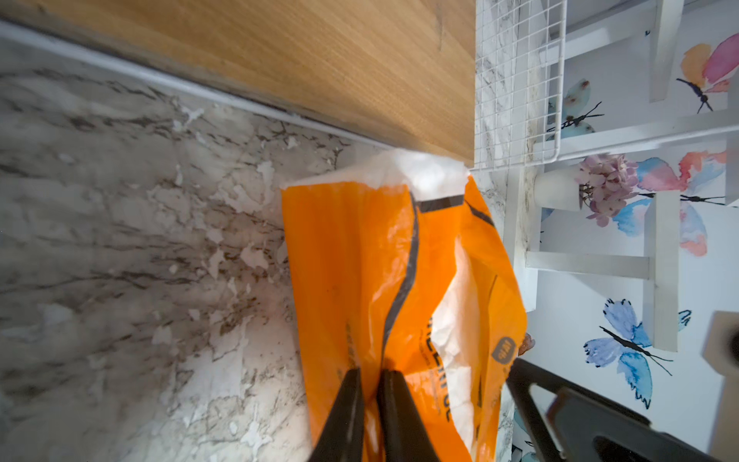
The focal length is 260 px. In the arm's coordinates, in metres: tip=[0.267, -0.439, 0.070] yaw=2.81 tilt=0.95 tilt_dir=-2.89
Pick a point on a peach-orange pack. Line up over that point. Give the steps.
Peach-orange pack: at (406, 287)
Where the gripper would land: (310, 351)
Offset right in the image ~ 0.006 m
Offset up in the image ~ 0.033 m
Image right, in the arm's axes = (cos(yaw), sin(yaw)) = (cos(2.81), sin(2.81)) = (-0.946, 0.326)
Image up, in the arm's axes = (-sin(yaw), cos(yaw)) = (-0.326, -0.946)
Move = offset right * image right + offset up * image up = 0.006 * (-0.946, 0.326) + 0.033 * (-0.326, -0.946) = (-0.016, -0.029) m
Target = tip + move = (0.267, -0.439) + (-0.016, -0.029) = (0.251, -0.468) m
Length of the move = sqrt((-0.016)**2 + (-0.029)**2) = 0.033 m
Lined up already (within 0.02 m)? 0.033 >= 0.02, so no
